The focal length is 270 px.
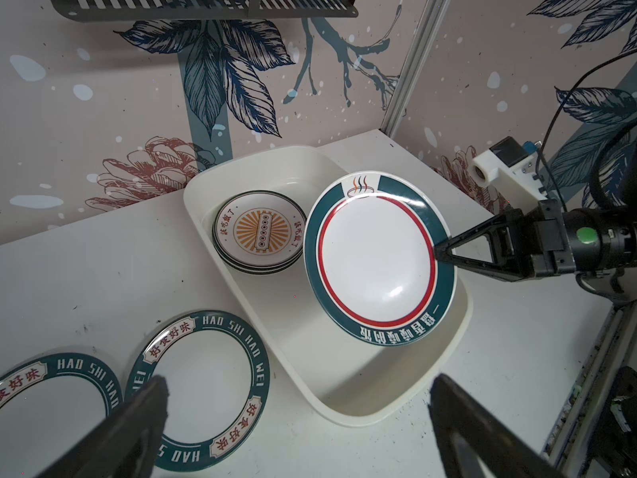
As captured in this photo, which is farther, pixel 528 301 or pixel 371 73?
pixel 371 73

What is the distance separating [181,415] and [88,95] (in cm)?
46.1

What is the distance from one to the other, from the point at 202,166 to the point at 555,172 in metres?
0.811

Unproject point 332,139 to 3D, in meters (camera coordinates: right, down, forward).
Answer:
(0.039, -0.288, 0.828)

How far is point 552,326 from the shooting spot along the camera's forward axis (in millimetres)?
548

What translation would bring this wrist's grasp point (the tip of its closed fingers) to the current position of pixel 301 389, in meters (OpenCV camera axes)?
(-0.012, 0.107, 0.207)

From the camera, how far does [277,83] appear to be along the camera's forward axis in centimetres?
59.1

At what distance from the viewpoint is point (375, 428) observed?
1.240ft

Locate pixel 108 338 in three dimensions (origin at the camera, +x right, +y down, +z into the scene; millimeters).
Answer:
(-304, 134, 367)

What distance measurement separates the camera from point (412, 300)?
0.307m

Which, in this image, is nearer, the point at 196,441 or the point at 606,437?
the point at 196,441

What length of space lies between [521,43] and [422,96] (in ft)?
0.823

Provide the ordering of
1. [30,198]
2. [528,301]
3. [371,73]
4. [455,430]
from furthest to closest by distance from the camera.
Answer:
[371,73]
[528,301]
[30,198]
[455,430]

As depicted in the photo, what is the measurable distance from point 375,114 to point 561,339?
70.4cm

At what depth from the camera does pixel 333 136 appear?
0.820m

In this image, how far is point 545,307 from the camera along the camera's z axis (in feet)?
1.878

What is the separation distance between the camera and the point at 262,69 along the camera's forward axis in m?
0.548

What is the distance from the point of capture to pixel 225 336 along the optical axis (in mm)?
400

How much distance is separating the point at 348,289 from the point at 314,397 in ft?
0.391

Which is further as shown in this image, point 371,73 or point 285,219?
point 371,73

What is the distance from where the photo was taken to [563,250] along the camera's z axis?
0.257 metres

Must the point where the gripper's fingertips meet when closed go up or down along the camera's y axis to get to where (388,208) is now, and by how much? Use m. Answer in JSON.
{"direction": "up", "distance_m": 0.084}

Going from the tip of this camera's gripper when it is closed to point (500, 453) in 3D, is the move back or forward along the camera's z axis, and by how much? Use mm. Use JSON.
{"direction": "back", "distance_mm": 26}

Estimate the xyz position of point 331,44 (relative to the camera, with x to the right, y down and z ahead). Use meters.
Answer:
(0.027, -0.421, 0.618)

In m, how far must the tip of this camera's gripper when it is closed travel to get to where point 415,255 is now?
0.262

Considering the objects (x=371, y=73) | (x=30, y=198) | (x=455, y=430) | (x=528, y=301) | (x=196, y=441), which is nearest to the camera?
(x=455, y=430)

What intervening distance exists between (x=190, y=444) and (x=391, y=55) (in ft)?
2.981
